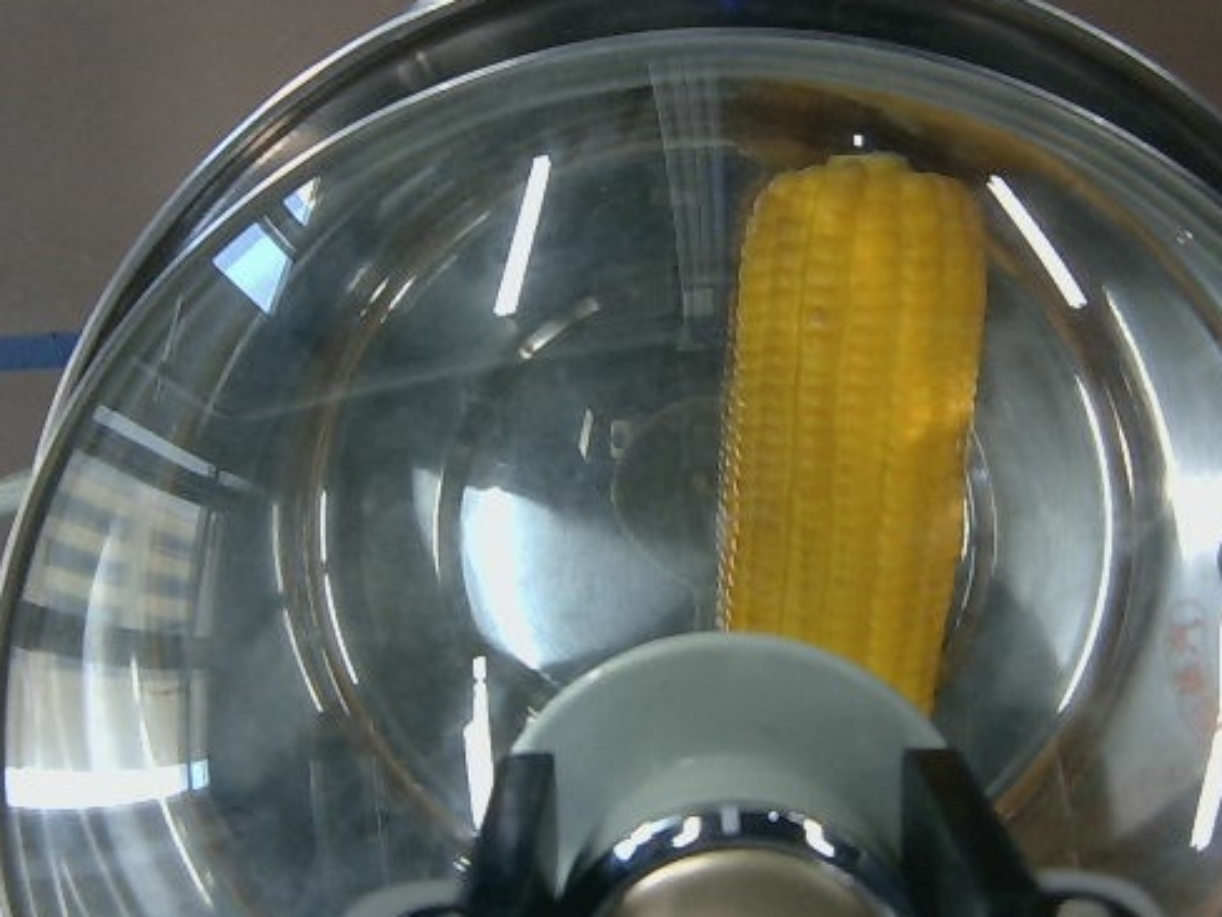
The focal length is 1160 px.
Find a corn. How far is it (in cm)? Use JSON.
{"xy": [860, 309], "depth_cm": 21.9}
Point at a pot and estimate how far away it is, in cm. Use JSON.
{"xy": [369, 479], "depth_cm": 25.4}
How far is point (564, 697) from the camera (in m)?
0.155
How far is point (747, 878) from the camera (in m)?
0.128
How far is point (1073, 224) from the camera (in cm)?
20.7
